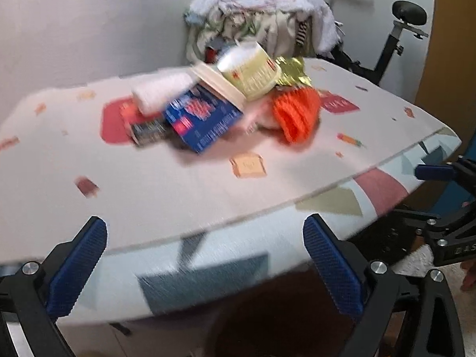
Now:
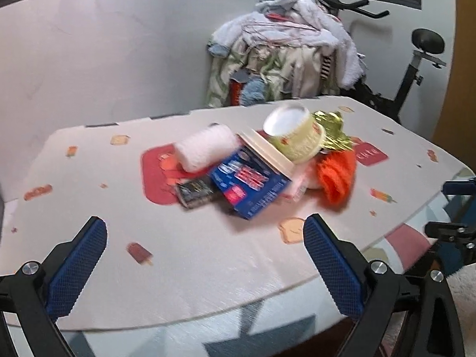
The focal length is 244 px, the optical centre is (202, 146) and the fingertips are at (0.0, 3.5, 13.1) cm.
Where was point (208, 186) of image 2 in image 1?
[160, 124]
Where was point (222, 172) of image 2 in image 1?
[173, 108]
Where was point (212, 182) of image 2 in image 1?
[165, 119]
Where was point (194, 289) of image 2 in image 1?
[135, 220]
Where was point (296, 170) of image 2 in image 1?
[250, 105]
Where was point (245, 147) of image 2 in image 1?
[197, 84]
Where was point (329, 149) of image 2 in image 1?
[286, 86]
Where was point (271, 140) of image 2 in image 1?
[223, 75]
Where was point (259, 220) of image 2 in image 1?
[211, 155]
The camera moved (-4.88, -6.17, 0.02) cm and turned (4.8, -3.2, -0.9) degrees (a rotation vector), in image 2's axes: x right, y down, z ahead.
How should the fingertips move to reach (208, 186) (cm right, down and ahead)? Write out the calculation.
In image 1: (160, 124)
Lens distortion: small
Without the rotation = (160, 124) rotated by (-4.8, 3.2, 0.9) degrees = (174, 144)
Shift in y = 144 - 186 = -42 px
Pixels from centre = 144 - 146 = -2 px
Depth = (focal length × move down - pixels from centre × move ahead) / shift = (244 × (-6.17) - (-2) × 0.02) / (-42) = (-1505.48 - (-0.04)) / (-42) = -1505.44 / (-42) = 35.8 cm
Right of the camera = (x - centre x) × depth / focal length = (208 - 202) × 35.8 / 244 = 0.9 cm
Down from the camera = (y - centre y) × depth / focal length = (186 - 146) × 35.8 / 244 = 5.9 cm
From the fingertips = (right, down, depth) - fingertips = (0.9, 5.9, 35.8) - (0.0, 3.5, 13.1) = (0.9, 2.4, 22.7) cm
Between the fingers? no
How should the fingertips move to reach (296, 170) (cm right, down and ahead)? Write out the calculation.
In image 1: (250, 105)
Lens distortion: small
Without the rotation = (250, 105) rotated by (-4.8, 3.2, 0.9) degrees = (264, 126)
Shift in y = 126 - 170 = -44 px
Pixels from centre = 126 - 146 = -20 px
Depth = (focal length × move down - pixels from centre × move ahead) / shift = (244 × (-6.17) - (-20) × 0.02) / (-44) = (-1505.48 - (-0.4)) / (-44) = -1505.08 / (-44) = 34.2 cm
Right of the camera ≈ 14.0 cm
Down from the camera ≈ 3.6 cm
From the fingertips = (right, down, depth) - fingertips = (14.0, 3.6, 34.2) - (0.0, 3.5, 13.1) = (14.0, 0.1, 21.1) cm
Between the fingers? no
